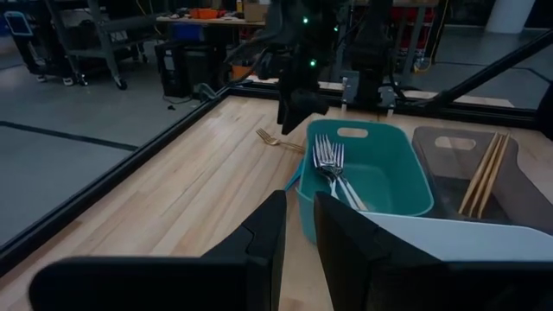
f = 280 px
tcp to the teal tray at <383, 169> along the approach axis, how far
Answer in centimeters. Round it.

33

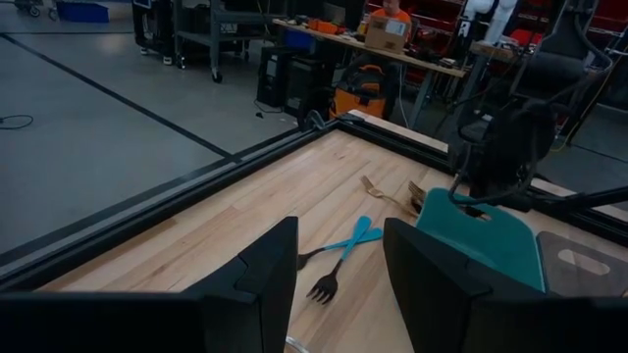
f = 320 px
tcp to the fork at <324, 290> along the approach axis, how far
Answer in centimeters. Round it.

21

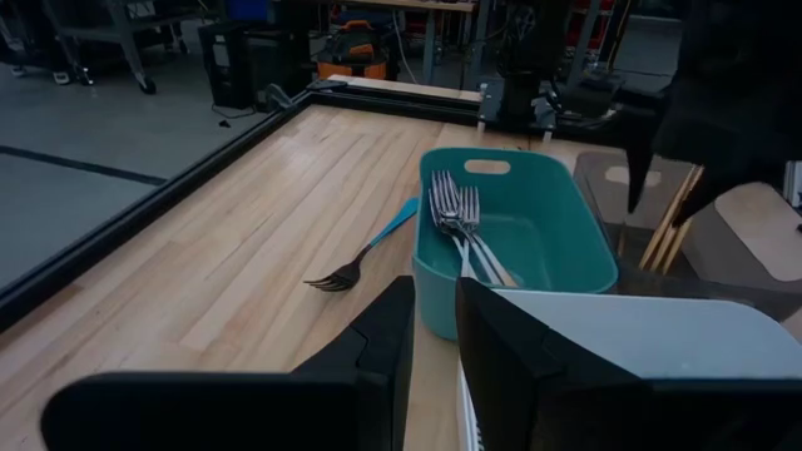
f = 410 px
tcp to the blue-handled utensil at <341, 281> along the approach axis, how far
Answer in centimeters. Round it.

24

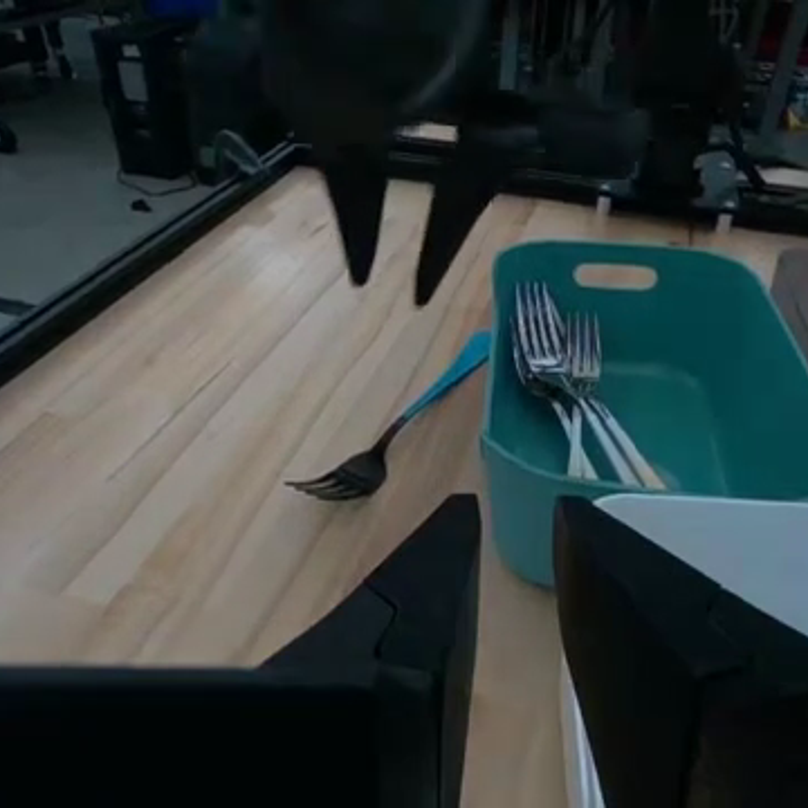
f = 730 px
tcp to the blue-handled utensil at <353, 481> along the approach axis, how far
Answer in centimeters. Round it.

24

